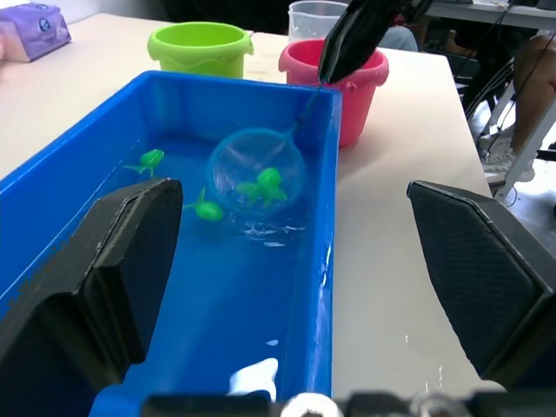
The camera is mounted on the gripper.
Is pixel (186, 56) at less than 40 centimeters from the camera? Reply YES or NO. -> YES.
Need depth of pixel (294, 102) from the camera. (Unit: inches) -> I'd estimate 11.5 inches.
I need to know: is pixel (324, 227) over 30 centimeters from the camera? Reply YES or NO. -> NO.
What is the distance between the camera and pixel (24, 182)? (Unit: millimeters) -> The camera is 198 millimeters from pixel (24, 182).
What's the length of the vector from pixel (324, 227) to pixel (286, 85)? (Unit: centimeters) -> Just about 16.1 centimeters.
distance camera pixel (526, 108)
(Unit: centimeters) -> Maybe 118.0 centimeters.
